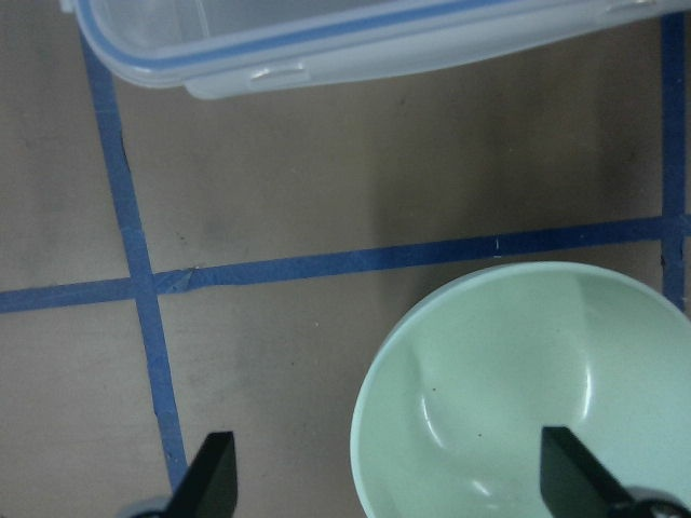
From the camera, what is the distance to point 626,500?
0.110m

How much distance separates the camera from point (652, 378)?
19.7 centimetres

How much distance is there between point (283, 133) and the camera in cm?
21.4

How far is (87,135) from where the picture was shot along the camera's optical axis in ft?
0.702

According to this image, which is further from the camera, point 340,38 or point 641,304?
point 641,304

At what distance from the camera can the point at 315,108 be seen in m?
0.212

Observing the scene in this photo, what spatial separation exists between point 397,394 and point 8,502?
204mm

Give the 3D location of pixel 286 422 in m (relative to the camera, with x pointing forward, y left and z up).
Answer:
(0.241, 0.029, -0.078)

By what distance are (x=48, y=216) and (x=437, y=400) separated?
7.62 inches

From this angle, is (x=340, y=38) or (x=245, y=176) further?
(x=245, y=176)

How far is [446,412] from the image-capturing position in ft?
0.767

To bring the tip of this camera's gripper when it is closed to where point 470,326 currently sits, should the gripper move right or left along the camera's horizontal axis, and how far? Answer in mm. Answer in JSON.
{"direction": "right", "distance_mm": 42}

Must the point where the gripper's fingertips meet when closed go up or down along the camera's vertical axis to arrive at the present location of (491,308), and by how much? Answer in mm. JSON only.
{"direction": "up", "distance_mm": 36}

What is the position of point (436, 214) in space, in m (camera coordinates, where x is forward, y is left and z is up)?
(0.221, -0.039, 0.020)

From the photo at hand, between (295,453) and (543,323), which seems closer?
(543,323)

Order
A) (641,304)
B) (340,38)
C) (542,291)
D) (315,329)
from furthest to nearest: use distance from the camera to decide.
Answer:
(315,329) > (542,291) > (641,304) > (340,38)

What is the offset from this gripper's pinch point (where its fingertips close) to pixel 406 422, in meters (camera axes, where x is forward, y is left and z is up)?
(0.063, -0.014, -0.015)

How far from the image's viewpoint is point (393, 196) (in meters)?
0.219

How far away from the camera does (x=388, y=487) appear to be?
0.199 meters

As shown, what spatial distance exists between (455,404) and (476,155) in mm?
113

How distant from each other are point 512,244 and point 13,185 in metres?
0.221

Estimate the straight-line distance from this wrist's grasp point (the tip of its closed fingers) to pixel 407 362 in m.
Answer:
0.065

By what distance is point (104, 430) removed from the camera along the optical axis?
0.241 metres

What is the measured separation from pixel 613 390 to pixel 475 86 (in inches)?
5.59

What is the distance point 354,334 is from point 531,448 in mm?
99

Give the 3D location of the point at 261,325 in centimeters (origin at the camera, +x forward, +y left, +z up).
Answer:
(23.1, 4.0, -3.1)

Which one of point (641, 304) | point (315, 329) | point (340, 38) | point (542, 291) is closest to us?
point (340, 38)
